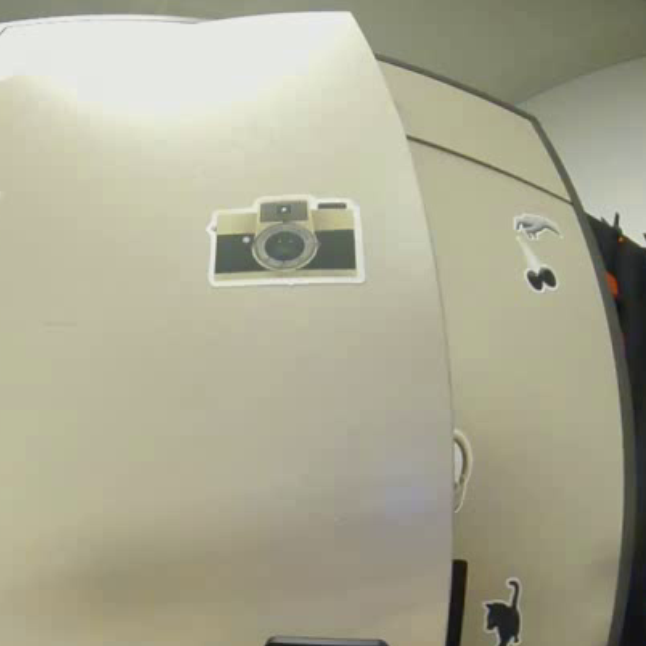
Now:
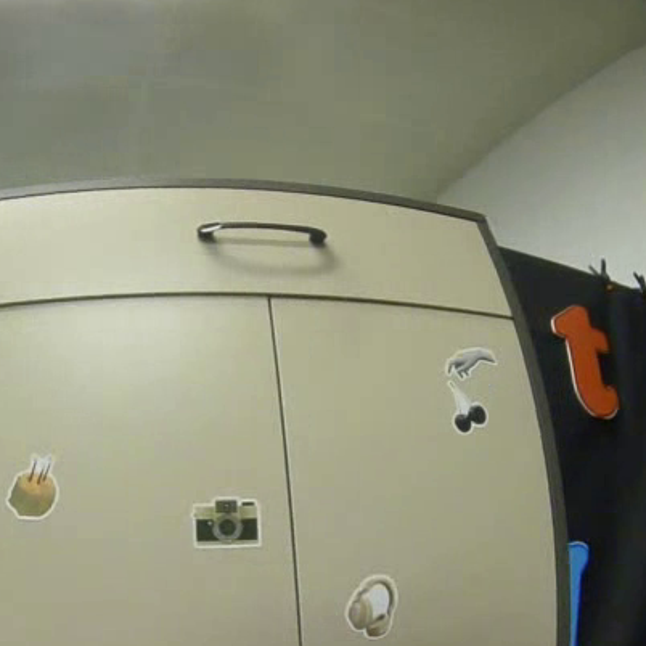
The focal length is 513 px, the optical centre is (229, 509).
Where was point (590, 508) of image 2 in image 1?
hidden
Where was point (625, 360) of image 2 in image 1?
[633, 309]
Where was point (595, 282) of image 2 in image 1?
[608, 231]
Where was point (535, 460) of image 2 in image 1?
[603, 340]
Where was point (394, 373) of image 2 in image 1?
[461, 211]
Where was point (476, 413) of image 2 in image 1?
[546, 275]
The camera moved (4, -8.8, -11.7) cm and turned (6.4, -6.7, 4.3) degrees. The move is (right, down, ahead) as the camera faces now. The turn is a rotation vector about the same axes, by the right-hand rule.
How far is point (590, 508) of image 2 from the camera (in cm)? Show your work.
Match in image 1: hidden, so can't triangulate
Estimated depth ≈ 72.9 cm
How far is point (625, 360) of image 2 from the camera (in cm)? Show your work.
Match in image 1: (633, 309)
Lens distortion: too large to triangulate
Estimated depth ≈ 79.4 cm
